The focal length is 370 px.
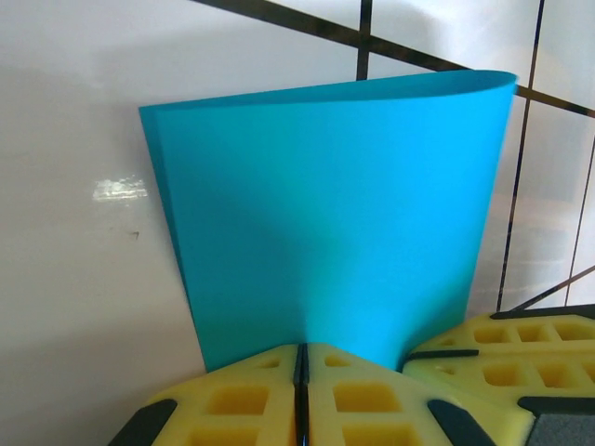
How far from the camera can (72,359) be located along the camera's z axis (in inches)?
2.42

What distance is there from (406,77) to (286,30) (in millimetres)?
40

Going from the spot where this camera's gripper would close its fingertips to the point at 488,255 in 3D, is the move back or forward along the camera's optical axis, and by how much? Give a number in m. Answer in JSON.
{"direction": "forward", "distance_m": 0.058}

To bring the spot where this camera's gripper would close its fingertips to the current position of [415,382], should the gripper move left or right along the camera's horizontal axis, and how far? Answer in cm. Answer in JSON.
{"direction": "right", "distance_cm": 2.2}

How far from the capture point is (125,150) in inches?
2.41

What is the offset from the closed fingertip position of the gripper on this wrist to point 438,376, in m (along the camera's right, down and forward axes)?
(0.041, 0.011, 0.015)

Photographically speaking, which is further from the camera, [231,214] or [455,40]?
[455,40]

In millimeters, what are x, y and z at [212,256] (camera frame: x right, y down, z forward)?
(-16, 6, 72)

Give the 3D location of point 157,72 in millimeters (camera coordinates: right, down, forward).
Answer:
(-24, -26, 62)

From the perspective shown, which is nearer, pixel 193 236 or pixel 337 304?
pixel 193 236

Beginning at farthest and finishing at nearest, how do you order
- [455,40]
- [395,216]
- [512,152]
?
[512,152], [455,40], [395,216]

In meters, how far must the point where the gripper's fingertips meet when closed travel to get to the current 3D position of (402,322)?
0.035

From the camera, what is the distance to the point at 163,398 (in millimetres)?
65

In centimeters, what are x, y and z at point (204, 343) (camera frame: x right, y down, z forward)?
(-1.9, 2.5, 7.7)

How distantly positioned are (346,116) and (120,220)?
4.6cm

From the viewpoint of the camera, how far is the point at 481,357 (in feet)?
0.367

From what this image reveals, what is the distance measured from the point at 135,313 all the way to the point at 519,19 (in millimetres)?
160

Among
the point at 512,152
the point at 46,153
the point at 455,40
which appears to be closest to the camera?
the point at 46,153

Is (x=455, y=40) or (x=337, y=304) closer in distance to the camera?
(x=337, y=304)

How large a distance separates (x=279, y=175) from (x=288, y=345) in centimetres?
4.2

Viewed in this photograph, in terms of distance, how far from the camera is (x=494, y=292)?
162 millimetres

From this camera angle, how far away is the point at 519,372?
0.104 m

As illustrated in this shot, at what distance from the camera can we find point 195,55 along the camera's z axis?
66 mm

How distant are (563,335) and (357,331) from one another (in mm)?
73

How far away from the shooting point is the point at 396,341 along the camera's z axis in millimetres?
113

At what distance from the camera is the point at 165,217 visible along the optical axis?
0.068 meters
